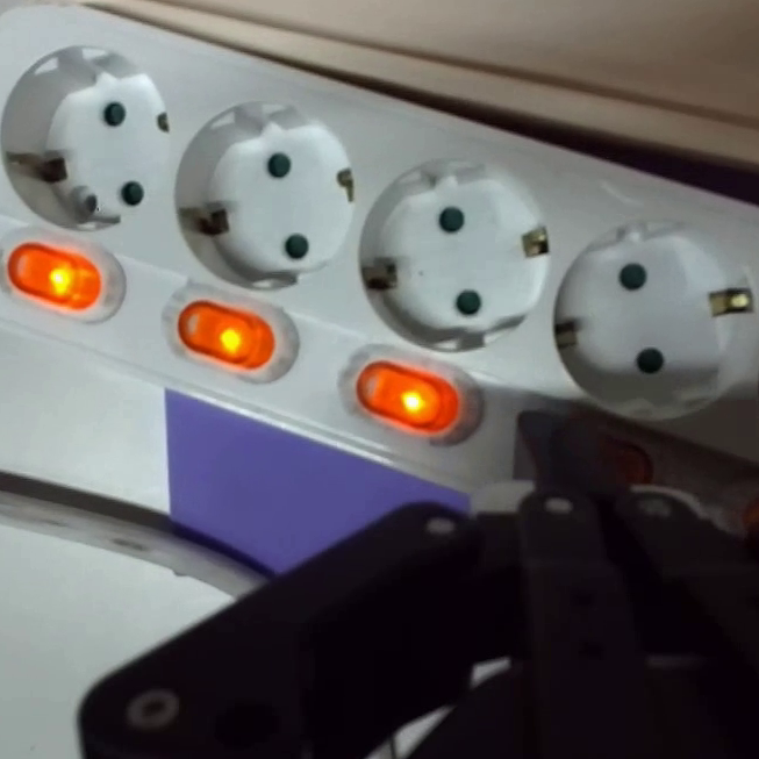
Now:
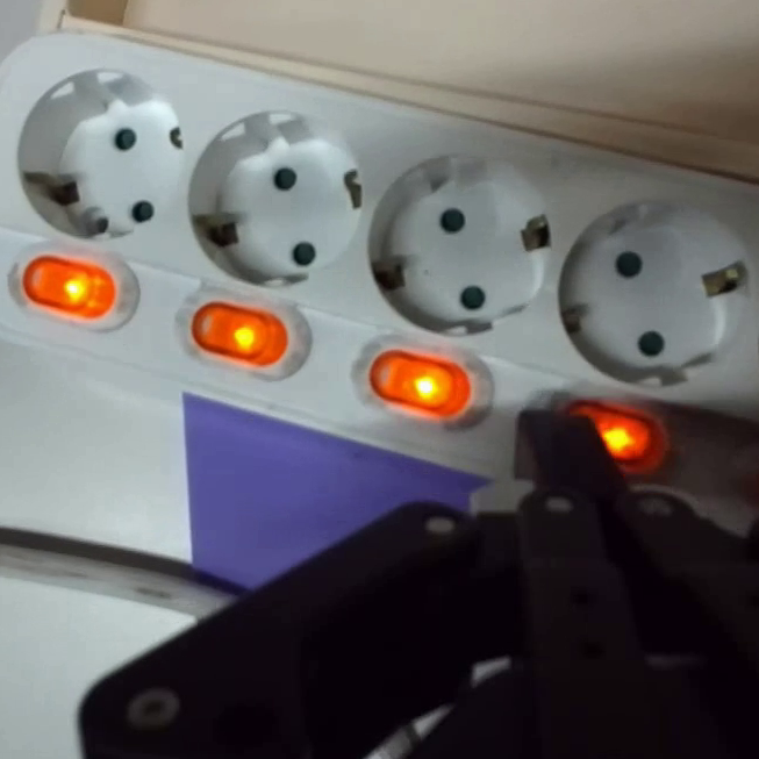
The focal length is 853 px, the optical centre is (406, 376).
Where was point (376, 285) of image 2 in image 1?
[366, 291]
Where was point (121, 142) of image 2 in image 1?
[110, 117]
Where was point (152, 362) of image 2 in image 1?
[137, 357]
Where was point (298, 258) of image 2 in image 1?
[290, 251]
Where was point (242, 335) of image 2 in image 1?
[228, 337]
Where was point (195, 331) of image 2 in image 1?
[181, 330]
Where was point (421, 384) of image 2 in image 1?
[408, 398]
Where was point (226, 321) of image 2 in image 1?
[212, 322]
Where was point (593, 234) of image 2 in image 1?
[597, 245]
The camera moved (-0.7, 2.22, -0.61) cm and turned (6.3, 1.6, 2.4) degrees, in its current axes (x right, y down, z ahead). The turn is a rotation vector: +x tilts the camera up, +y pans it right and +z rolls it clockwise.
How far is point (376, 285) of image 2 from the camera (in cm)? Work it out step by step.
In image 1: (366, 291)
Lens distortion: small
Corrected for the turn = (366, 291) rotated by (-6.3, -1.6, -2.4) degrees = (341, 387)
Shift in y = 387 − 285 = 102 px
Pixels from centre = 387 − 376 = 11 px
Depth = (focal length × move down − pixels from centre × move ahead) / shift = (853 × 2.22 − 11 × (-0.61)) / 102 = (1893.66 − (-6.71)) / 102 = 1900.37 / 102 = 18.6 cm
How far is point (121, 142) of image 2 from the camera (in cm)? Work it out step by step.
In image 1: (110, 117)
Lens distortion: small
Corrected for the turn = (110, 117) rotated by (-6.3, -1.6, -2.4) degrees = (83, 227)
Shift in y = 227 − 142 = 85 px
Pixels from centre = 227 − 376 = -149 px
Depth = (focal length × move down − pixels from centre × move ahead) / shift = (853 × 2.22 − (-149) × (-0.61)) / 85 = (1893.66 − 90.89) / 85 = 1802.77 / 85 = 21.2 cm
